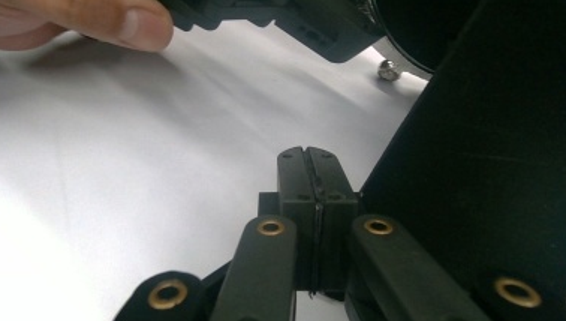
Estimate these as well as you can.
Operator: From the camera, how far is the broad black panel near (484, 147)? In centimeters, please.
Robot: 8.1 cm
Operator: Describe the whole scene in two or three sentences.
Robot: A dark gripper with its two jaws closed together points into view over a plain white surface. A person's fingers reach in at the upper left beside a black object, and a broad black panel fills much of the right side. A small shiny, rounded metallic piece sits near the top right.
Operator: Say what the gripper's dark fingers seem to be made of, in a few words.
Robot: Matte black plastic, apparently
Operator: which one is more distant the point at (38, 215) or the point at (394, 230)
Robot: the point at (38, 215)
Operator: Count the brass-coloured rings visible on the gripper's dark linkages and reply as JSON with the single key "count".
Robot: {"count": 4}
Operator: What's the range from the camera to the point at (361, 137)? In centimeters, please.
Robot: 15.2 cm
